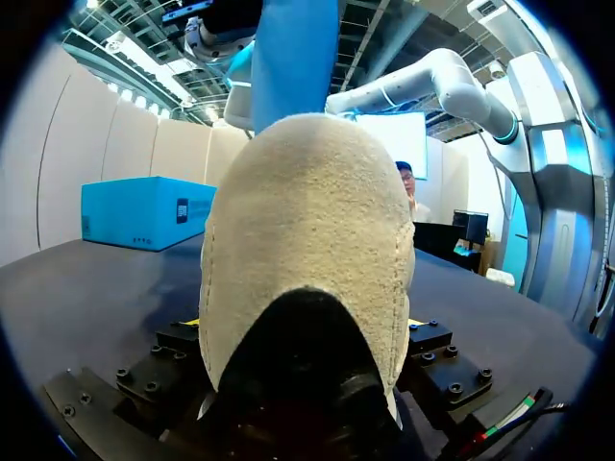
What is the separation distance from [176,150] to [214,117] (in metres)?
4.066

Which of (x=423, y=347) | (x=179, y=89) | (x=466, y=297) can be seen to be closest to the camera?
(x=423, y=347)

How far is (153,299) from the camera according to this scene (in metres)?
0.158

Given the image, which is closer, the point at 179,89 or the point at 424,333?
the point at 424,333

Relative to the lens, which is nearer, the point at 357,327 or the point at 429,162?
the point at 357,327

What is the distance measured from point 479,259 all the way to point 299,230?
2.622 m

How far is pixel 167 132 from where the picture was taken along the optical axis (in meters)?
1.833

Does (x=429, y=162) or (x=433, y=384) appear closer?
(x=433, y=384)

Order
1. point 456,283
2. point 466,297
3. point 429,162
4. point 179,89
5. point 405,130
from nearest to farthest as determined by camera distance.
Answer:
1. point 466,297
2. point 456,283
3. point 405,130
4. point 429,162
5. point 179,89

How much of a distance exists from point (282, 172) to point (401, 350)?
0.251 ft

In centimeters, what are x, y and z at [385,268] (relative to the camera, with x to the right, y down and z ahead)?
(2.6, 1.1, 6.2)

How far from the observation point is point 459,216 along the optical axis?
199.3 centimetres

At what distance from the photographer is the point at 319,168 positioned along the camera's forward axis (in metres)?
0.064

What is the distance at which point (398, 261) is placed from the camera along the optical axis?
0.208 ft

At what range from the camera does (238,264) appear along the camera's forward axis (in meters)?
0.062

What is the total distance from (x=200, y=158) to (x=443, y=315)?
2851 mm

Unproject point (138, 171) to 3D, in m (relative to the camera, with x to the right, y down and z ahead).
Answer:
(-1.919, -0.729, 1.661)

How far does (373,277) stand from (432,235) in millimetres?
909

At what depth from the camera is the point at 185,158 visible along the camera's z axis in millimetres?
2140

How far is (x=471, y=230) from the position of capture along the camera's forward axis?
1817 millimetres

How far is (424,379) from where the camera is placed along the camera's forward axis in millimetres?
53

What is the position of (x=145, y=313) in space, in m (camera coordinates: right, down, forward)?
(-0.146, 0.072, 0.131)

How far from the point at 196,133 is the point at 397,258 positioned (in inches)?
113.14
